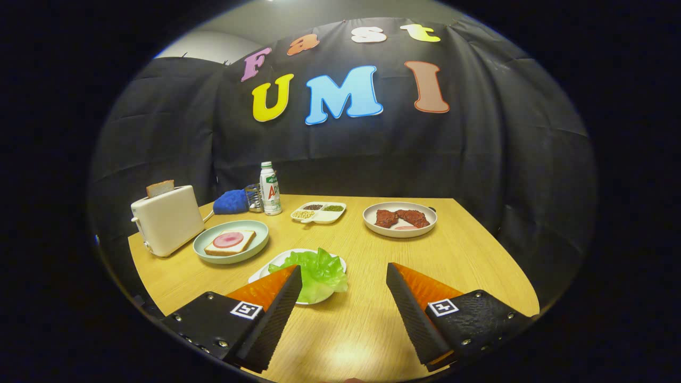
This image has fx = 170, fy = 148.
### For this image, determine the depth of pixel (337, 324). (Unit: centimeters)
17.5 cm

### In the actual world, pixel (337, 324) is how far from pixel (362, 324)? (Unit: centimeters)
3.4 cm

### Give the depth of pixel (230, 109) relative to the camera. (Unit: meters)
0.881 m

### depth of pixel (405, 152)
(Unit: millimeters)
633 mm

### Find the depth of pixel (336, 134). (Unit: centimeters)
71.8 cm

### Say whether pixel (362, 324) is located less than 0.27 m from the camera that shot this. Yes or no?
yes

